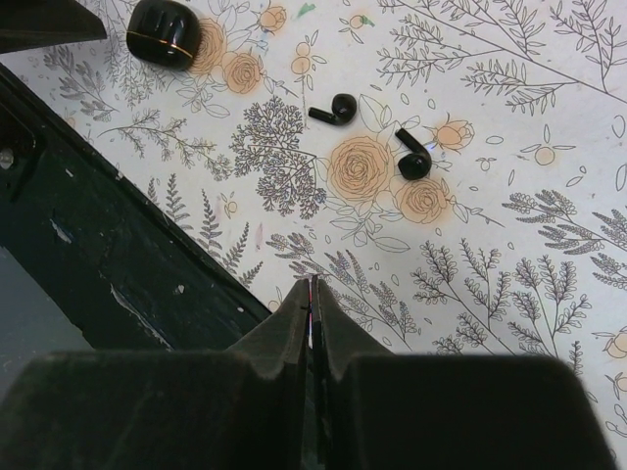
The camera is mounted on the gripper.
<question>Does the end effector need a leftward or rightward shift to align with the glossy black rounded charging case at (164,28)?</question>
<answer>left</answer>
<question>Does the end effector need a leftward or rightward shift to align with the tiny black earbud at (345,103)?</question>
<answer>right</answer>
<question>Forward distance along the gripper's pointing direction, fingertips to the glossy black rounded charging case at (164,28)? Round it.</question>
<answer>19 cm</answer>
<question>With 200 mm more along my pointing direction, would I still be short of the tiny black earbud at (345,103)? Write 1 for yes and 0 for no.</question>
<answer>0</answer>
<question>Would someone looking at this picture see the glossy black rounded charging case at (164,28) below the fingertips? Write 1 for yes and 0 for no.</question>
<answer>0</answer>
